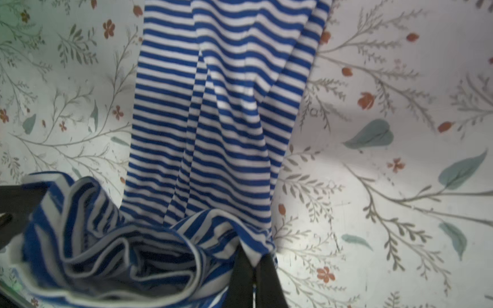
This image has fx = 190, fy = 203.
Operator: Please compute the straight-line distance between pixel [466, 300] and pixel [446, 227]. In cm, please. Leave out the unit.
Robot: 5.2
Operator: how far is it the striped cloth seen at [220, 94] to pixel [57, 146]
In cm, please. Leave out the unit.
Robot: 23.4
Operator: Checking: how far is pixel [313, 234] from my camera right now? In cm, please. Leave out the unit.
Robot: 16.4
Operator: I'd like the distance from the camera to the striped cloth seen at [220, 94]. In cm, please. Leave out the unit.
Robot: 14.9
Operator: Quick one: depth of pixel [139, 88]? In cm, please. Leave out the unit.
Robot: 18.2
